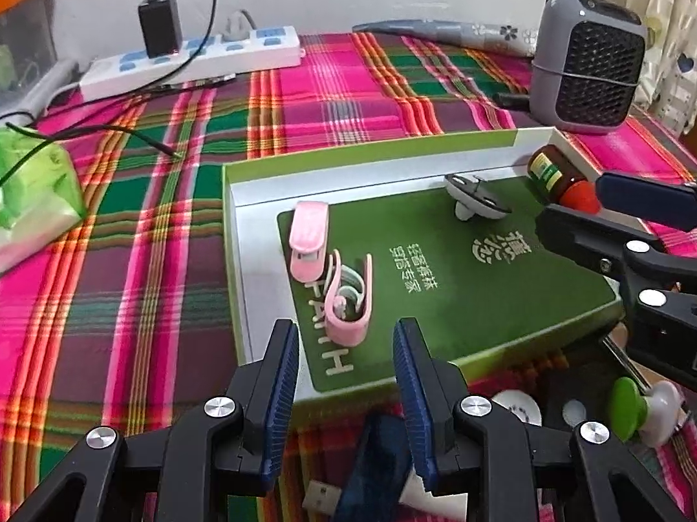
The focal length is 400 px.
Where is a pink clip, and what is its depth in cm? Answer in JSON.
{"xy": [309, 230], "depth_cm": 20.0}
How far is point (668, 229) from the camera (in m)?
0.24
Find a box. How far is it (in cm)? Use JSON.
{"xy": [258, 189], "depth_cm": 24.0}
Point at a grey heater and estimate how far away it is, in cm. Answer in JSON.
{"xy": [589, 55], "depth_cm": 26.9}
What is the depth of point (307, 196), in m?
0.25
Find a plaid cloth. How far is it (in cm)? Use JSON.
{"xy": [111, 326], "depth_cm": 18.4}
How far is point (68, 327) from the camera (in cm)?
18.1
